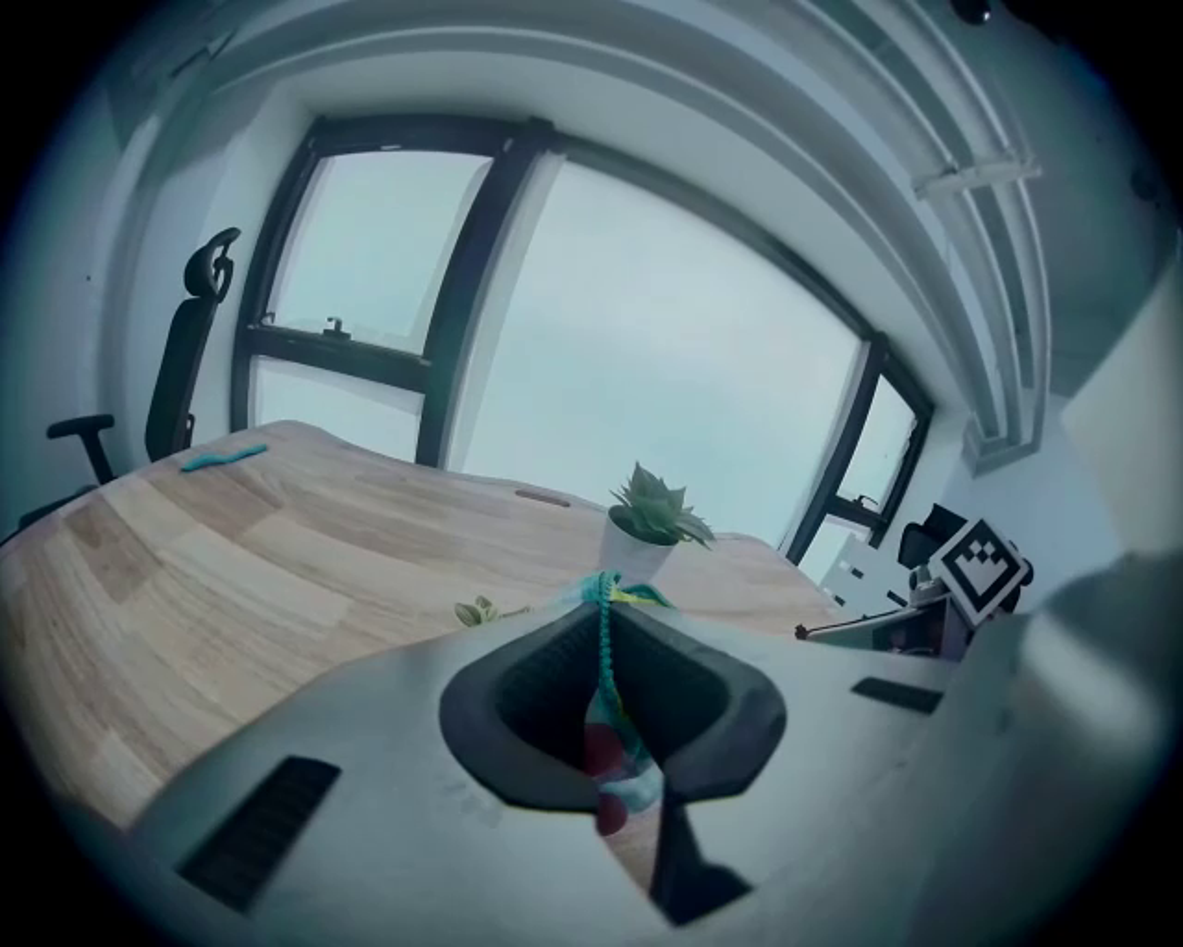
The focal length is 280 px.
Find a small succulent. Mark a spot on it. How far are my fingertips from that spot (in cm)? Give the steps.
Where the fingertips would meet: pixel (616, 598), depth ≈ 11.0 cm
Small succulent: pixel (651, 511), depth ≈ 35.5 cm
Ahead = object depth - fingertip depth = 35.5 - 11.0 = 24.5 cm
Right of the fingertips ≈ 6.2 cm
Down from the fingertips ≈ 0.0 cm
Straight-line distance = √(ahead² + right² + down²) = √(24.5² + 6.2² + 0.0²) = 25.3 cm
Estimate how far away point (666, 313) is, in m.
0.857
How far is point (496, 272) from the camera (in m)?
0.725
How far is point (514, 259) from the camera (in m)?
0.734
